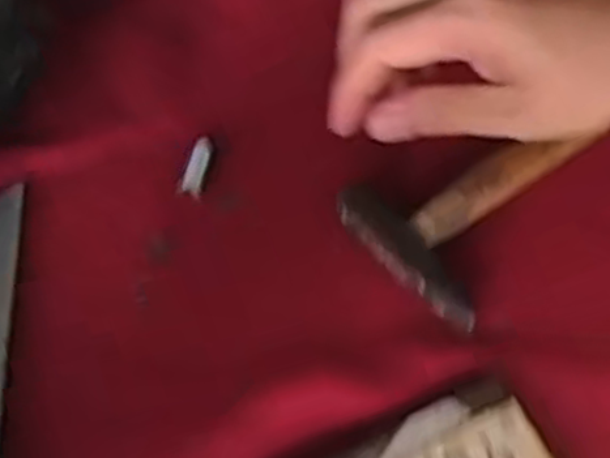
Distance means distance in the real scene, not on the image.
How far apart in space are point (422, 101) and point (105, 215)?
0.145 meters

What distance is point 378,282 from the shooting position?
1.306 ft

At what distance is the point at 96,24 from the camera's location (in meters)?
0.437

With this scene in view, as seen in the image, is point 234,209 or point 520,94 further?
point 234,209

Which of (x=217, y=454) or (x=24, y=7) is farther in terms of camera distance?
(x=24, y=7)

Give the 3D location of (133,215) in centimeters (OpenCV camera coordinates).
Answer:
(-7.3, -0.6, 41.1)

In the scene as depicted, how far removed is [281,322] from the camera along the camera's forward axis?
38.6 centimetres

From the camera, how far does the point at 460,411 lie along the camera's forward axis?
1.171 feet

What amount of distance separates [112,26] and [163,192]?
8.7 centimetres

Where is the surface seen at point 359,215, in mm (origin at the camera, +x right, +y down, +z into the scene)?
(23, -6, 400)

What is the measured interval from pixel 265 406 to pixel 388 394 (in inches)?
1.84

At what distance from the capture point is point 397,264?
1.277 ft

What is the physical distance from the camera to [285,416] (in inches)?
14.36

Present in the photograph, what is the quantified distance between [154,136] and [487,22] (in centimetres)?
16.5

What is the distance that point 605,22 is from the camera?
1.105 feet

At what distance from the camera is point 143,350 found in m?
0.380

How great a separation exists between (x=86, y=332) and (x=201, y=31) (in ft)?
0.527

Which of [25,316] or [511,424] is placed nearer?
[511,424]

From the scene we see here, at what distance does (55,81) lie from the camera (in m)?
0.419

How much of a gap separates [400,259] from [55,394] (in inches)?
5.56

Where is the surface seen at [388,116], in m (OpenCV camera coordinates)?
(0.033, -0.045, 0.374)
